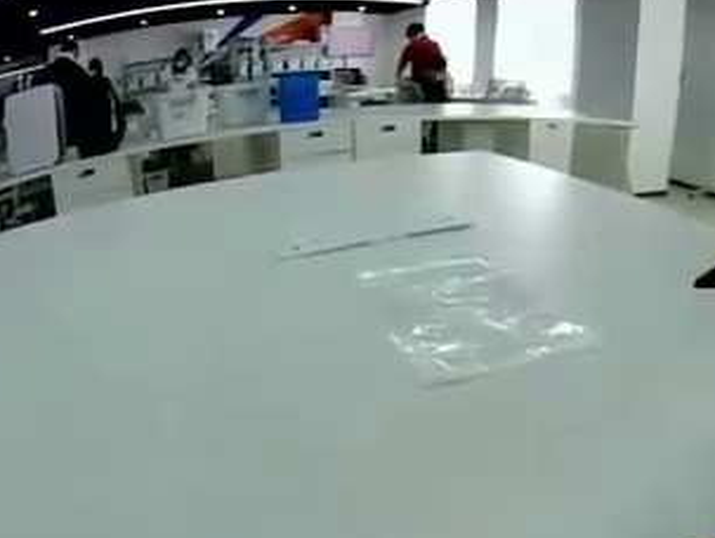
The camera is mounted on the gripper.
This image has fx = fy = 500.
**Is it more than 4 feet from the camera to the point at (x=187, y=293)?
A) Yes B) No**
B

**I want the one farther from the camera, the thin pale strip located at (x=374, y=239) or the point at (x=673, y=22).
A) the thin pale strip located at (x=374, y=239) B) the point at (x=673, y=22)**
B

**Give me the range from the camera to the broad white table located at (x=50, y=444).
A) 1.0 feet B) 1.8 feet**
A

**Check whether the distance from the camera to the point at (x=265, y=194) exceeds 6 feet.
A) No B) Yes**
A

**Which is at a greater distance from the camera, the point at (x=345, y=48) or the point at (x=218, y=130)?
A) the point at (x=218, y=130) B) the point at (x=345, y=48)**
B

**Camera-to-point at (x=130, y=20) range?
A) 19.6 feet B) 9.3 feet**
A

